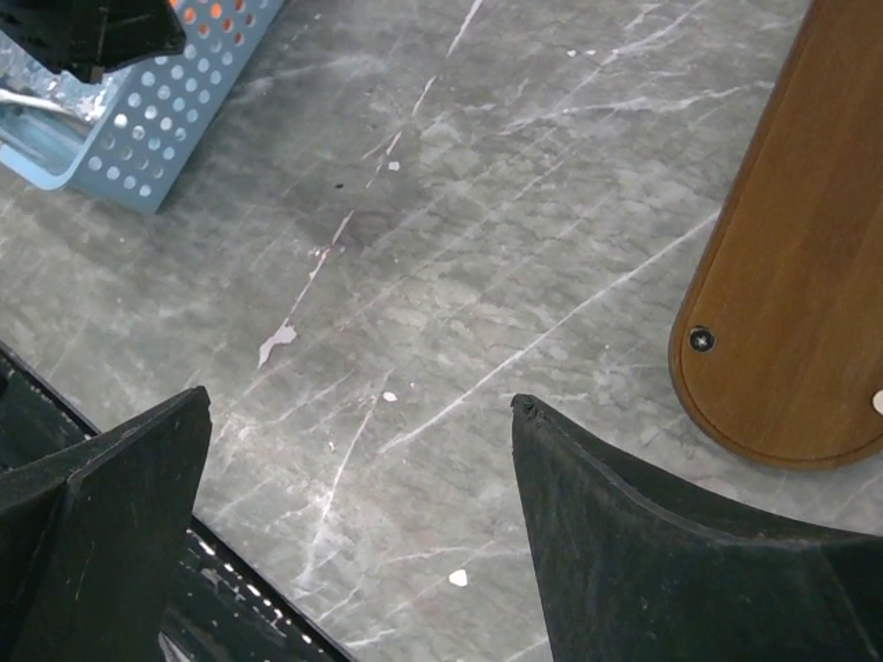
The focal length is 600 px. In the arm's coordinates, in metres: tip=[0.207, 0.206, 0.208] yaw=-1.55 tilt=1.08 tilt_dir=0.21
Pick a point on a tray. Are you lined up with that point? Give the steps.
Tray: pixel (846, 235)
Going straight down, the gripper lands at: (491, 420)
Offset right in the image ≈ 0.168 m
Offset up in the image ≈ 0.082 m
Image right, in the arm's axes = (cos(yaw), sin(yaw)) = (cos(-1.55), sin(-1.55)) = (0.021, -1.000)
Image up, in the arm's axes = (-sin(yaw), cos(yaw)) = (1.000, 0.021)
Move = offset right * image right + offset up * image up = 0.168 * (0.021, -1.000) + 0.082 * (1.000, 0.021) = (0.086, -0.166) m
New position = tip + move = (0.207, 0.206) + (0.086, -0.166) = (0.293, 0.040) m
Distance to move = sqrt(0.086^2 + (-0.166)^2) = 0.187 m
Lined up (within 0.02 m)? 0.187 >= 0.02, so no
